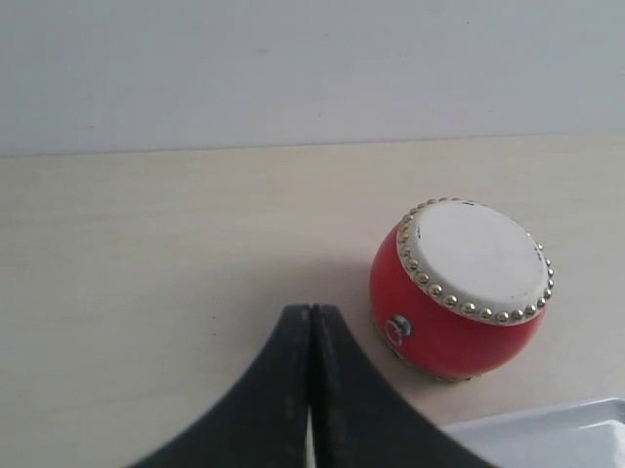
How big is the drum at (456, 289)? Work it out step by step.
Real size ≈ 15.3 cm
Endpoints: (418, 368), (496, 211)
Apparent size = √((496 − 418)² + (368 − 211)²) = 175 px
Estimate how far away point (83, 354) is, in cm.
38.4
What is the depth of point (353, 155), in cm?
64.6
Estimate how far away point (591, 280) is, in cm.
54.2
